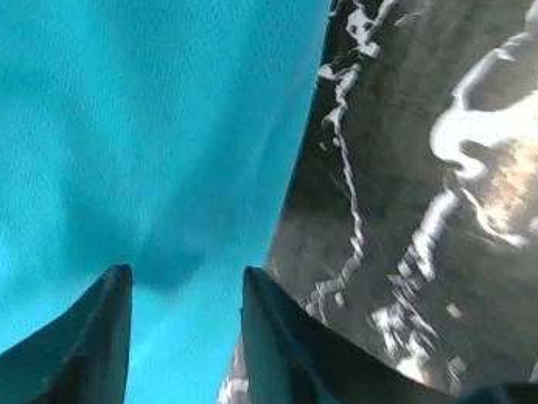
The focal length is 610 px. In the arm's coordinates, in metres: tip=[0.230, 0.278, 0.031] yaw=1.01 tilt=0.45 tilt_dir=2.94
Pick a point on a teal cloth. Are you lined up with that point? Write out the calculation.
Teal cloth: pixel (3, 59)
Going straight down, the gripper lands at: (191, 257)
Error right in the image ≈ -0.042 m
Error up in the image ≈ 0.052 m
Image right, in the arm's axes = (cos(yaw), sin(yaw)) = (cos(1.01), sin(1.01)) = (0.532, 0.847)
Image up, in the arm's axes = (-sin(yaw), cos(yaw)) = (-0.847, 0.532)
Move = error right × image right + error up × image up = -0.042 × (0.532, 0.847) + 0.052 × (-0.847, 0.532) = (-0.066, -0.008) m
Goal = tip + move = (0.230, 0.278) + (-0.066, -0.008) = (0.164, 0.270) m
Distance to move = √((-0.066)² + (-0.008)²) = 0.066 m
Lined up (within 0.02 m)? 0.066 ≥ 0.02, so no
